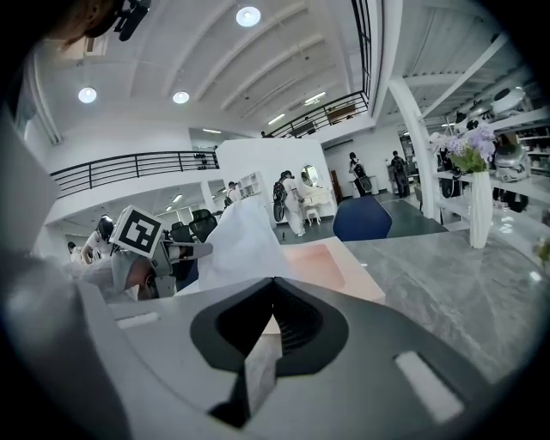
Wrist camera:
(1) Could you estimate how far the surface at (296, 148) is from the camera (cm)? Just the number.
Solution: 329.4
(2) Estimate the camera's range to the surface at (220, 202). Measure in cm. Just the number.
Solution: 762.4
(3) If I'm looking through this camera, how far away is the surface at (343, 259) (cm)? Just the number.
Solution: 32.5
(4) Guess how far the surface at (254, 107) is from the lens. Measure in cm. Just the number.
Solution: 594.6
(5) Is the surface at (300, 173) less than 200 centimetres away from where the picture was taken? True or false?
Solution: False.
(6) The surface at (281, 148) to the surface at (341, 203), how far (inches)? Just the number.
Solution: 122.3
